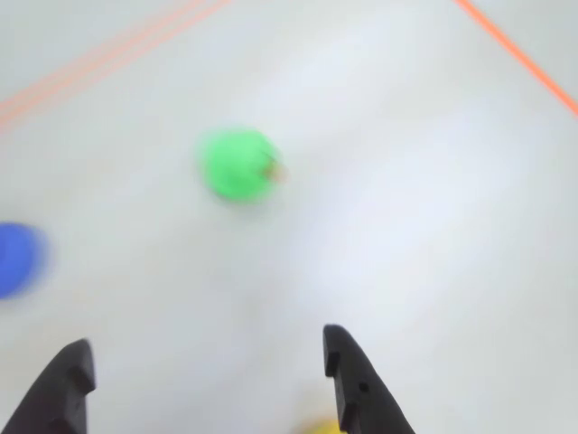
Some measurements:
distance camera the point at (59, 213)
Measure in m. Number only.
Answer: 0.230
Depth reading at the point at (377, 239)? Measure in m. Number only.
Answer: 0.221
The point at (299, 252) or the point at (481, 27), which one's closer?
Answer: point at (299, 252)
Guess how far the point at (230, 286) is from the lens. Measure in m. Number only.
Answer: 0.216
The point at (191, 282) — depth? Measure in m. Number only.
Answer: 0.218
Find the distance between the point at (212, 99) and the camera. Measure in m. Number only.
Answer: 0.247
